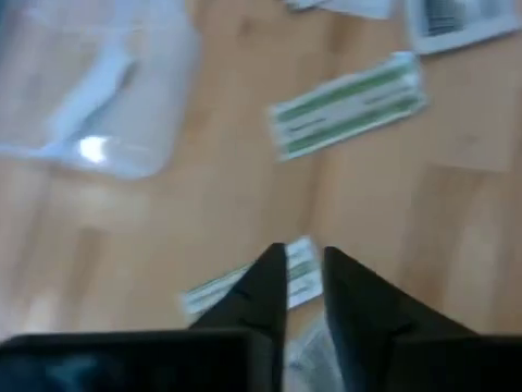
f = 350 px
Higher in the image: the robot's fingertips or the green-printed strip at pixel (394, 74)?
the green-printed strip at pixel (394, 74)
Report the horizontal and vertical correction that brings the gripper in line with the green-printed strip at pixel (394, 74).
right 6.3 cm, up 5.4 cm
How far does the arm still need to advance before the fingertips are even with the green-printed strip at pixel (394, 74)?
13.3 cm
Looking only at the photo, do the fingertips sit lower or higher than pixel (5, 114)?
lower
